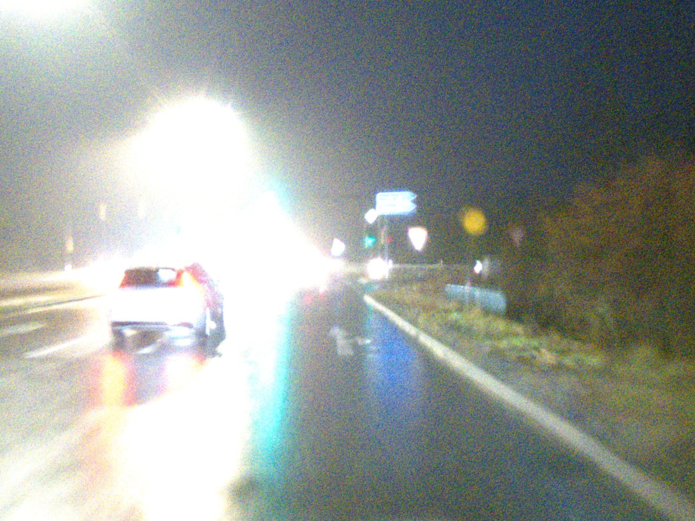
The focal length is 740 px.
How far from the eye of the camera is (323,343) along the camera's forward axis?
1346 cm

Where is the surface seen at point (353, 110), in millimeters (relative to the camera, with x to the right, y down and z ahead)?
(410, -9349, 48078)

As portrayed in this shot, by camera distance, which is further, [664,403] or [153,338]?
[153,338]

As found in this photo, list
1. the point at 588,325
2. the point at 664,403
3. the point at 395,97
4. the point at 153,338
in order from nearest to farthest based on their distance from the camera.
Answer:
the point at 664,403 < the point at 153,338 < the point at 588,325 < the point at 395,97

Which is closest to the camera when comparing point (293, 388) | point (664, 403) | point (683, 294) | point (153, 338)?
point (664, 403)

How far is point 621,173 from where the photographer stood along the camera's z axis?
14686 millimetres

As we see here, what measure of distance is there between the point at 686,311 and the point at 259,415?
973cm

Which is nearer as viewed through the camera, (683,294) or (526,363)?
(526,363)

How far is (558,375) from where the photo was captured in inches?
330

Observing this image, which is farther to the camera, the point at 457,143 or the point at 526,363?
the point at 457,143

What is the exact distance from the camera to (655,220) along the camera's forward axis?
42.9ft

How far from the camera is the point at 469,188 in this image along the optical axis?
48.3 meters

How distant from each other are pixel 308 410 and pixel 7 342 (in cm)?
783

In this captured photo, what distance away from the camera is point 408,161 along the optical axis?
48509 mm

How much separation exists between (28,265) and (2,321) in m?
58.0

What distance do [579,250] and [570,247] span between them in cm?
54

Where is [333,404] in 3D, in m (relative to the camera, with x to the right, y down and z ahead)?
(-0.15, 1.46, 7.90)

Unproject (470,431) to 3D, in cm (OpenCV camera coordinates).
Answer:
(112, 148, 676)

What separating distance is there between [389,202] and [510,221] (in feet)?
43.5

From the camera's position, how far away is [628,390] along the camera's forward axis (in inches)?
294

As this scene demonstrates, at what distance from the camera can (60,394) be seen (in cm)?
813

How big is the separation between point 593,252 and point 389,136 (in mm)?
34620

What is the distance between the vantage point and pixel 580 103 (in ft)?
123
